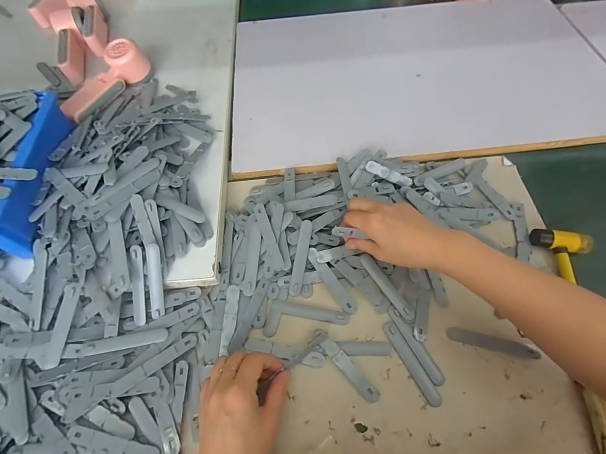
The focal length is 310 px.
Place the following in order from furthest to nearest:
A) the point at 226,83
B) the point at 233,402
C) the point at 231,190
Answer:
the point at 226,83 > the point at 231,190 > the point at 233,402

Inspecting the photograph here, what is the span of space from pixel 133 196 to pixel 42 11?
1.793 ft

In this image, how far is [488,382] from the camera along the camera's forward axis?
337 millimetres

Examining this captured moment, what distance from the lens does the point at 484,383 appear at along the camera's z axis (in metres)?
0.337

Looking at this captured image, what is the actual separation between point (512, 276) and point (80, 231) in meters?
0.461

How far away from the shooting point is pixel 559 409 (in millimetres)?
321

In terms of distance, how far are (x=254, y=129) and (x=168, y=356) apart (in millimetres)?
351

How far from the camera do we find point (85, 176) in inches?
15.14

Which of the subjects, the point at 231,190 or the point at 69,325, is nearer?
the point at 69,325

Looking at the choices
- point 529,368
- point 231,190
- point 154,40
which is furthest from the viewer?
point 154,40

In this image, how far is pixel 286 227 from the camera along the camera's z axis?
413 millimetres

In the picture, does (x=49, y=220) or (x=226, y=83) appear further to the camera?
(x=226, y=83)

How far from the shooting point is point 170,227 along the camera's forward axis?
0.392 metres

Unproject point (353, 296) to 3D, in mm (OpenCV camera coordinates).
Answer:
(63, 86, 390)

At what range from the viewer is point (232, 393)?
27.9 cm

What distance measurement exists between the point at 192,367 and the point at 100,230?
0.628ft

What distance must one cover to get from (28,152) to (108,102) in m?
0.172

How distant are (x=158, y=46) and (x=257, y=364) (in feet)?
2.002

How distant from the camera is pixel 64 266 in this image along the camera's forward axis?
0.358 m

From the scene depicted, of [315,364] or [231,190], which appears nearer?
[315,364]

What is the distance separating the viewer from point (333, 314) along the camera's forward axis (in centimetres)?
38.2

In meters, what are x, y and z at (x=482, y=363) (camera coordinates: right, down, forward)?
(0.198, 0.151, 0.346)

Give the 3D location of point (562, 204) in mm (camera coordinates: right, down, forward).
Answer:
(353, -31, 428)
